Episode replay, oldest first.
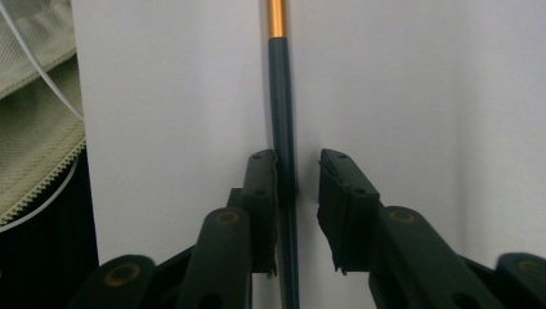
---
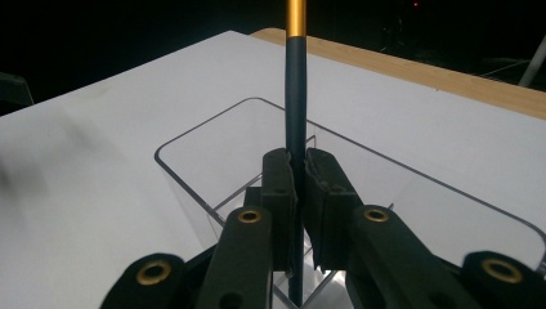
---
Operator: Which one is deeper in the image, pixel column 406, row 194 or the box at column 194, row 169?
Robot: the box at column 194, row 169
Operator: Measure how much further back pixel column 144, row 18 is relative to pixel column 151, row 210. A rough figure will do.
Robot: The gap is 49 centimeters.
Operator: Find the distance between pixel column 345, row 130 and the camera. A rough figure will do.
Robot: Looks like 28 centimeters.
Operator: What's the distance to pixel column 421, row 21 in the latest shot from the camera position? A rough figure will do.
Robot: 173 centimeters.
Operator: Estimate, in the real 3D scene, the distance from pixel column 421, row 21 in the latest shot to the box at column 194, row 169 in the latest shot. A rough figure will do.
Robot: Around 205 centimeters, point to point.
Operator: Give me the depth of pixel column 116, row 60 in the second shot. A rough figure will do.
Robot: It's about 70 centimeters away.
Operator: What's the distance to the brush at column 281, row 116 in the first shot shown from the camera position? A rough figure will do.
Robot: Close to 10 centimeters.
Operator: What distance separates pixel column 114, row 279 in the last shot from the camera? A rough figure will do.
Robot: It's roughly 19 centimeters from the lens.
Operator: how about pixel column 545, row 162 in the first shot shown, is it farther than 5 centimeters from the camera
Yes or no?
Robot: yes
